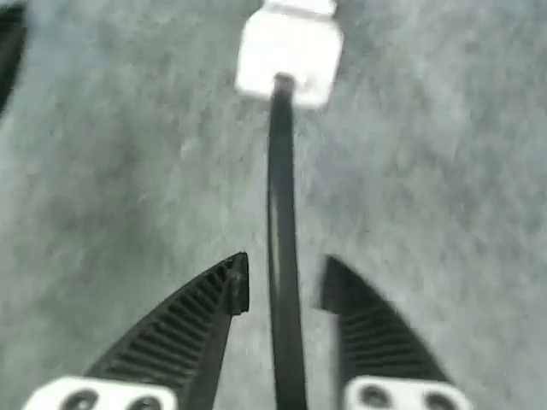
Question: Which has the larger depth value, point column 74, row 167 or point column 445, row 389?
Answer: point column 74, row 167

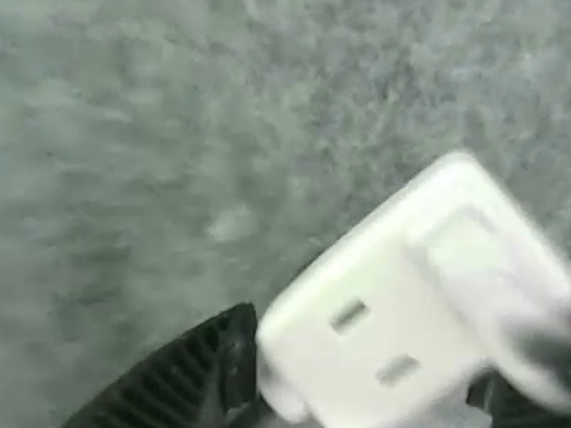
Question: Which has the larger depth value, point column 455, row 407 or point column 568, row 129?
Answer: point column 455, row 407

